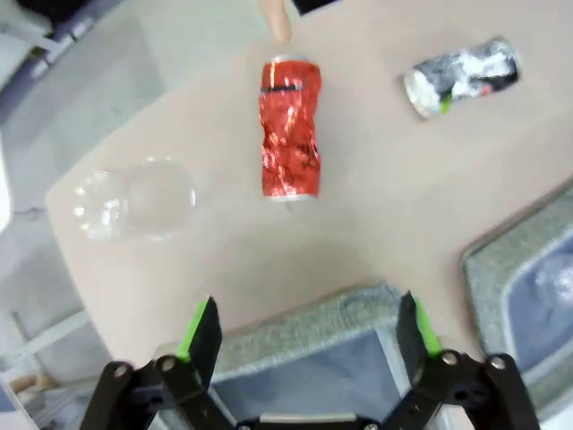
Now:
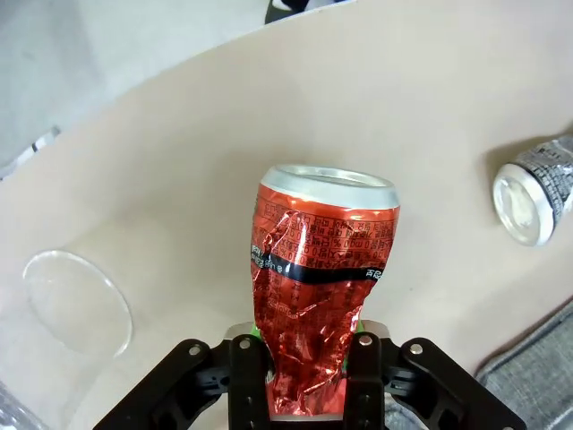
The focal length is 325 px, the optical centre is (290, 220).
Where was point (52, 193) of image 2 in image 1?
[161, 123]
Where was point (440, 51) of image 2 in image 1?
[356, 31]
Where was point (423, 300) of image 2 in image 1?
[381, 177]
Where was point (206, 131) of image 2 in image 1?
[243, 84]
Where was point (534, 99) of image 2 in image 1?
[429, 43]
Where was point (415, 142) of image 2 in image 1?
[349, 77]
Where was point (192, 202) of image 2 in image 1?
[235, 118]
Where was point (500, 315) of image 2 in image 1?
[458, 201]
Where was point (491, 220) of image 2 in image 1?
[417, 119]
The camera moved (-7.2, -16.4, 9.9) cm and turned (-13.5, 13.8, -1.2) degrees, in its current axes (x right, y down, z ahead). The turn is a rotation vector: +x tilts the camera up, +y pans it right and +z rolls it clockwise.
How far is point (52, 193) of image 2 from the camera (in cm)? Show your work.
Same point in image 1: (161, 123)
Lens distortion: too large to triangulate
Depth by eye ≈ 15.2 cm
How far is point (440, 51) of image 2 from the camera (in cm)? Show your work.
Same point in image 1: (356, 31)
Lens distortion: too large to triangulate
Depth by eye ≈ 14.3 cm
